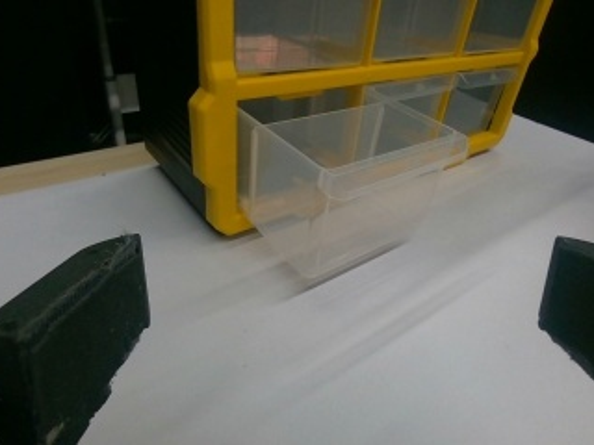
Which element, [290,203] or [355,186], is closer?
[355,186]

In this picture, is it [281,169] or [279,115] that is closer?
[281,169]

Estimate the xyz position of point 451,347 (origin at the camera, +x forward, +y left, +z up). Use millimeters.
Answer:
(249, -97, -79)

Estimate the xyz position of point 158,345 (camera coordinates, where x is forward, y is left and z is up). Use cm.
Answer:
(23.5, 8.0, -7.1)

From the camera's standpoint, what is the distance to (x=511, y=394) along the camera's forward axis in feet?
0.738

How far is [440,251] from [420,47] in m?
0.176

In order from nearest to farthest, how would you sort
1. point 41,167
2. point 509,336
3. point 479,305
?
1. point 509,336
2. point 479,305
3. point 41,167

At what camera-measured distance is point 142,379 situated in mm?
217

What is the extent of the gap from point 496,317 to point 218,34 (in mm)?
253

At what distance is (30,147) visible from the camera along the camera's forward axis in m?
1.281

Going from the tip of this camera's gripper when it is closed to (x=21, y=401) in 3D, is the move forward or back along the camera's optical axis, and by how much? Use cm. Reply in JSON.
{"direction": "back", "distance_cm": 5.8}

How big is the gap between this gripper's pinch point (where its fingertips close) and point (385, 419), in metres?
0.139

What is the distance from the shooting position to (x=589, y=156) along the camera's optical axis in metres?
0.513

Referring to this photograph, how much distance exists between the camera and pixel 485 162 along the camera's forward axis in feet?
1.561

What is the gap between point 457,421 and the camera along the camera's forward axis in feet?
0.688

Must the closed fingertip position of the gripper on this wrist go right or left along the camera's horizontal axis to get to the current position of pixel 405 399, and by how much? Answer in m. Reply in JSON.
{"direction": "right", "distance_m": 0.047}

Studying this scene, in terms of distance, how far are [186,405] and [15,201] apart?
0.243 meters

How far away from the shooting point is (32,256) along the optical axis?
0.285 metres

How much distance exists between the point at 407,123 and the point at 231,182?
5.30 inches

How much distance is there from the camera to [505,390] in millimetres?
227

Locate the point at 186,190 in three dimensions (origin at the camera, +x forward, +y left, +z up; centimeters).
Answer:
(33.0, 8.9, 2.6)

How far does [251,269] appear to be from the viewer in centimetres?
29.1

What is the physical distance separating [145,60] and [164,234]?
14.0cm

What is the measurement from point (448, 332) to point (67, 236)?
28.1cm

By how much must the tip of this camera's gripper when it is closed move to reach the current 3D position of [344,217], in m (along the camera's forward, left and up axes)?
(0.128, -0.016, 0.010)

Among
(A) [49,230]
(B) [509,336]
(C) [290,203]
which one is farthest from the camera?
(A) [49,230]

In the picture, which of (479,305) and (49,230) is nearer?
(479,305)
